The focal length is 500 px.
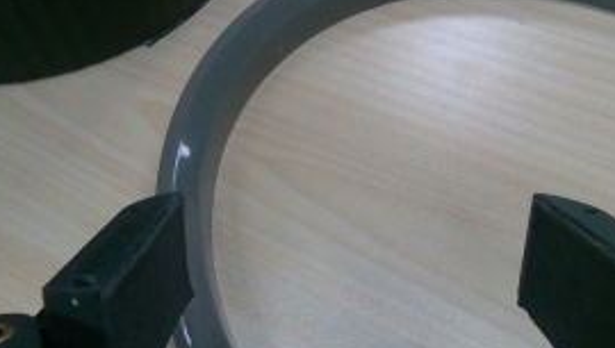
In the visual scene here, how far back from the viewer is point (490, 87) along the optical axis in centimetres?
19.4

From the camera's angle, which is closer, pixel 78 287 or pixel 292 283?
pixel 78 287

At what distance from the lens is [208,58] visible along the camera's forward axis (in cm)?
17.3

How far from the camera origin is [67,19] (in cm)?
18.1

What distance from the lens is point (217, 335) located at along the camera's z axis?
4.61 inches

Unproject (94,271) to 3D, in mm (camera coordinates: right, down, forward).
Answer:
(-32, 15, 75)

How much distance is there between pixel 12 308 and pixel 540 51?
0.21 m

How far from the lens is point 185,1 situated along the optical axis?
0.21 metres

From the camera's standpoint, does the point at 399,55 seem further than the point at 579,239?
Yes

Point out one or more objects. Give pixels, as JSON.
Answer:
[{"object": "band", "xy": [203, 258]}]

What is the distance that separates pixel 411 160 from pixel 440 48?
0.197 ft

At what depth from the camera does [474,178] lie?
171mm

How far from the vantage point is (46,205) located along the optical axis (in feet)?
0.54

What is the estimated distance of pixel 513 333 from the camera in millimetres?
141

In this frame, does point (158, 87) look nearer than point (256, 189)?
No

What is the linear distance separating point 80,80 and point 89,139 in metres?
0.03

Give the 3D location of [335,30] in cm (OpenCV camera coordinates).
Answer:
(1.2, -6.1, 21.3)

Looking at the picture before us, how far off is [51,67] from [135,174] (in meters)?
0.06
